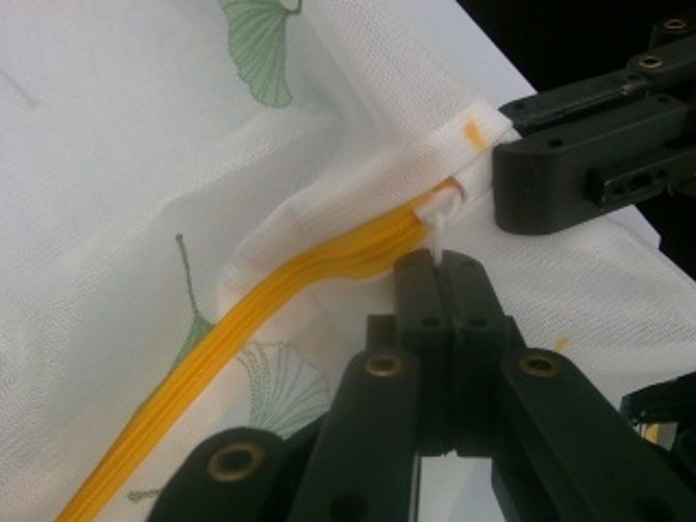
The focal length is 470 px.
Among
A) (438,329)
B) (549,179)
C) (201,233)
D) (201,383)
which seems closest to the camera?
(438,329)

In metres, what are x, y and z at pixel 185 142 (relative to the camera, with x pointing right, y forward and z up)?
(-0.054, 0.163, 0.040)

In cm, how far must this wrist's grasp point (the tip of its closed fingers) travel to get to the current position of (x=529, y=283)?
4.3

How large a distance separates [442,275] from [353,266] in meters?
0.04

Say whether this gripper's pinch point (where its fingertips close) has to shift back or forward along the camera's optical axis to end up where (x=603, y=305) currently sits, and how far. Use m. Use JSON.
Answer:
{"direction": "forward", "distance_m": 0.027}

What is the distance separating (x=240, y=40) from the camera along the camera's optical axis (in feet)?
0.61

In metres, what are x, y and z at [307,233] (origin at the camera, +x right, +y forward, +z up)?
(-0.011, 0.134, 0.008)

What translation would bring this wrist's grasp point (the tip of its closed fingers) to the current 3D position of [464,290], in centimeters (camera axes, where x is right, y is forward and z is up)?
(0.3, -2.0, 0.1)

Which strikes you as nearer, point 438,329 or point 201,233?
point 438,329

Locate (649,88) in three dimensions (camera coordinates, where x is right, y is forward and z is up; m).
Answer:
(0.093, 0.137, 0.054)

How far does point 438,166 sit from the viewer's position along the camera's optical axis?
0.11 metres

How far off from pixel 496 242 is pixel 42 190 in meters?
0.13

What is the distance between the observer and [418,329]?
79mm

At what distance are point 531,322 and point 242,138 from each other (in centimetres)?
11.8

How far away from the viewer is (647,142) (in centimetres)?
11.8

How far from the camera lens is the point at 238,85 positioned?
18.1 centimetres

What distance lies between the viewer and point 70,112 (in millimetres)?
149

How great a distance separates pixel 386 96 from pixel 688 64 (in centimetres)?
10.4

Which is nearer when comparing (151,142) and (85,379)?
(85,379)

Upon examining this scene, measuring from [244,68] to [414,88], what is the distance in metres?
0.10

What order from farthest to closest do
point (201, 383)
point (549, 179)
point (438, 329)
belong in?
point (201, 383) > point (549, 179) > point (438, 329)

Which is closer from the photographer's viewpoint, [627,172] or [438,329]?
[438,329]

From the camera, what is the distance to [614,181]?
0.358 feet

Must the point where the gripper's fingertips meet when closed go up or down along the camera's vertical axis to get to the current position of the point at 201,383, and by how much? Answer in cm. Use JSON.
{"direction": "down", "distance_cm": 2.6}

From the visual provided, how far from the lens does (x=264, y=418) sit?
13.5 centimetres

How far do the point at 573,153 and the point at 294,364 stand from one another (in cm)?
9.9

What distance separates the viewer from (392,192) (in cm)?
11.8
